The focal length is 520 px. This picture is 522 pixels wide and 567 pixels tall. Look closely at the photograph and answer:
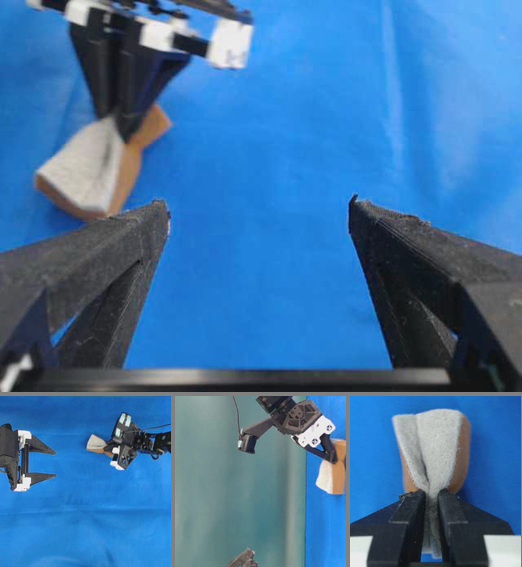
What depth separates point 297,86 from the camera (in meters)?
0.416

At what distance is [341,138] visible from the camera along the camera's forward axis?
0.390 meters

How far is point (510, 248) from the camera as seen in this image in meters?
0.338

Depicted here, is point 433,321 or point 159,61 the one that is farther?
point 159,61

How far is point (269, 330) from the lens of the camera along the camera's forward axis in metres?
0.317

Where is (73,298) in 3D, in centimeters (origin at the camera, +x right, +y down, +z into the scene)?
(-3.5, 2.1, 10.1)

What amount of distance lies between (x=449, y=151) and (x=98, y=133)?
9.80 inches

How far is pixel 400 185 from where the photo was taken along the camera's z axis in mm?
368

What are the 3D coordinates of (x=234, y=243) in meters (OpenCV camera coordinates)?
(-0.012, 0.034, 0.347)

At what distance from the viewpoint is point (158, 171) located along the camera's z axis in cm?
37.7

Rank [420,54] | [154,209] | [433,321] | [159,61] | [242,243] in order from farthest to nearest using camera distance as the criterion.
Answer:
[420,54] > [242,243] > [159,61] > [154,209] > [433,321]

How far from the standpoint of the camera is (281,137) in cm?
39.1

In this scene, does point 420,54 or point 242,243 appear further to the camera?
point 420,54

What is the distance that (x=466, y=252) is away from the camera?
0.109 metres

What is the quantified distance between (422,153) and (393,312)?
0.891 feet

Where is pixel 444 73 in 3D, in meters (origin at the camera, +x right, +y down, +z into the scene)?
(0.157, -0.097, 0.422)

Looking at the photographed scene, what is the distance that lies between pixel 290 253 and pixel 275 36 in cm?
20.3

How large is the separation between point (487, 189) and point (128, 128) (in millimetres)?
250

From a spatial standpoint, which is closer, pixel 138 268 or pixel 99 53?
pixel 138 268

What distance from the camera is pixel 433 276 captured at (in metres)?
0.102

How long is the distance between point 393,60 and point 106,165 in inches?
9.87

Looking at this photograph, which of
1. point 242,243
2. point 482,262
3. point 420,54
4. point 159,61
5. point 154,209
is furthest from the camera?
point 420,54

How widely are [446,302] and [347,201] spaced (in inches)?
10.54
